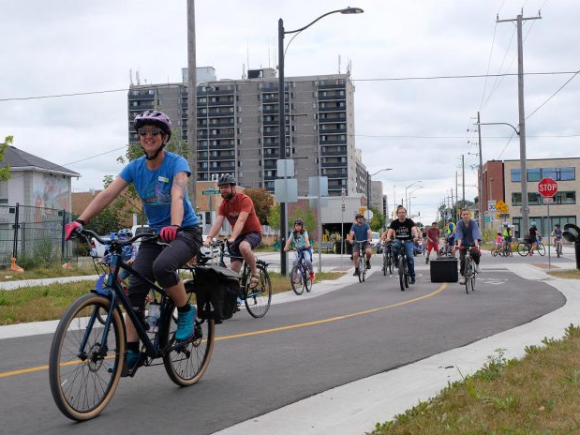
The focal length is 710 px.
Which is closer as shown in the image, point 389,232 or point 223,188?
point 223,188

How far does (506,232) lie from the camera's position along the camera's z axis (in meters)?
38.0

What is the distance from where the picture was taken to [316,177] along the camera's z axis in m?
22.7

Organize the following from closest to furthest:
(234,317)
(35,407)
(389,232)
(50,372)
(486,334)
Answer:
(50,372) → (35,407) → (486,334) → (234,317) → (389,232)

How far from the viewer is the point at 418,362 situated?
694cm

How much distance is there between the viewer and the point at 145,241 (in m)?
5.28

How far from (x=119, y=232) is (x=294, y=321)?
5.66m

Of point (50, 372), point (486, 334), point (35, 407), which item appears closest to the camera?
point (50, 372)

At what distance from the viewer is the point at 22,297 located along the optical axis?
44.4 feet

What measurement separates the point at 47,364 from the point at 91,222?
54.3 meters

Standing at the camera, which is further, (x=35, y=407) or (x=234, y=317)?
(x=234, y=317)

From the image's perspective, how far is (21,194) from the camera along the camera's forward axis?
142 feet

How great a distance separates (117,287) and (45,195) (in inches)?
1666

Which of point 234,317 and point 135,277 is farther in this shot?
point 234,317

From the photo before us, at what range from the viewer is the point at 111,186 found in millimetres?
5233

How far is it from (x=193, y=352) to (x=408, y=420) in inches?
84.6

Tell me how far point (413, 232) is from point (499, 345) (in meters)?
9.15

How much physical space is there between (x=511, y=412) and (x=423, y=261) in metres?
29.4

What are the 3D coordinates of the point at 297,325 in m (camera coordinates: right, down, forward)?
(0.10, 1.50, 9.82)

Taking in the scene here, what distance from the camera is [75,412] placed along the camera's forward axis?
4564 millimetres

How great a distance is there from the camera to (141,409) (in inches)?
199

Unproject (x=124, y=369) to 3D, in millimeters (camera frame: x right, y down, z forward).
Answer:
(-1153, 1058, 4914)

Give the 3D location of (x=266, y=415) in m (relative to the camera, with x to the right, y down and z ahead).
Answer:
(-0.16, 1.39, 4.95)
